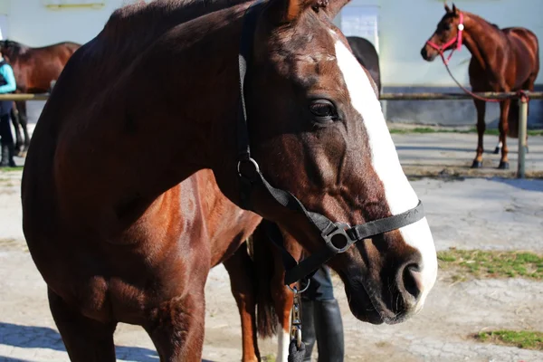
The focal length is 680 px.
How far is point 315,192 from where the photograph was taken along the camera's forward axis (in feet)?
5.40

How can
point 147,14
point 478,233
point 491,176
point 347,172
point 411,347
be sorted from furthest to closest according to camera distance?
point 491,176, point 478,233, point 411,347, point 147,14, point 347,172

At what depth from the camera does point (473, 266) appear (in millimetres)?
4898

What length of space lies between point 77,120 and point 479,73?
8409 mm

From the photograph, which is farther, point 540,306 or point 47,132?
point 540,306

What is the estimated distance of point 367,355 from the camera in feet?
11.9

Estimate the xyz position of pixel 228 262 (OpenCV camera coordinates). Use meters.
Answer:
(-0.24, 0.45, 3.71)

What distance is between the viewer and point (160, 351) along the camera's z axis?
2184 millimetres

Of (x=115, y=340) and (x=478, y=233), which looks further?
(x=478, y=233)

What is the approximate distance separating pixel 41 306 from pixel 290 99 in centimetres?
341

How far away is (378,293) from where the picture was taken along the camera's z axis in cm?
163

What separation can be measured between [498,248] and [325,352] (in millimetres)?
2745

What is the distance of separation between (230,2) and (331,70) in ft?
1.46

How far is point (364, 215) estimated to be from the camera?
1.62m

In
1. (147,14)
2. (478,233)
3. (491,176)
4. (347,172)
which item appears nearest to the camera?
(347,172)

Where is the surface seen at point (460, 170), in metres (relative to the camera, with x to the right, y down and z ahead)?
(2.48, -0.14, 8.89)

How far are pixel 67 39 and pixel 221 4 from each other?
13.6 meters

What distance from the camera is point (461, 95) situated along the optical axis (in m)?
8.84

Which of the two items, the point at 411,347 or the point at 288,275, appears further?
the point at 411,347

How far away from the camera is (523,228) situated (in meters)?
5.88

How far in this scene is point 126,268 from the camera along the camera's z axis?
210 cm

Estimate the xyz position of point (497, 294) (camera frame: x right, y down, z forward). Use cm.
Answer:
(147, 74, 439)

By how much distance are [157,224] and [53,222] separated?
1.11 ft
